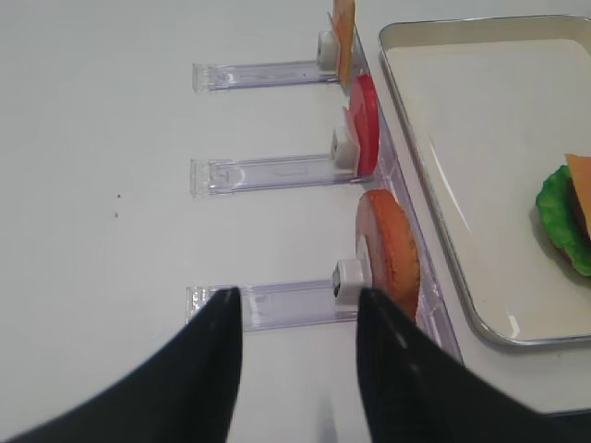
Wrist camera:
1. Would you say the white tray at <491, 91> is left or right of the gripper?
Right
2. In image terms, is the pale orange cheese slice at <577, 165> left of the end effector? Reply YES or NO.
NO
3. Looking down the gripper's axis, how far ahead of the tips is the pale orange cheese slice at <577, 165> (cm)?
About 23.2 centimetres
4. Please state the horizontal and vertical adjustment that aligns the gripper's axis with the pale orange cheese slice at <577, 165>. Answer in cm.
Right: 21.7 centimetres / down: 3.2 centimetres
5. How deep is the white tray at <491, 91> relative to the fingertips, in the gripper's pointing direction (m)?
About 0.376 metres
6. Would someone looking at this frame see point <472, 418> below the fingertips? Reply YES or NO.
YES
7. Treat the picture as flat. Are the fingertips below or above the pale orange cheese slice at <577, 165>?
Below
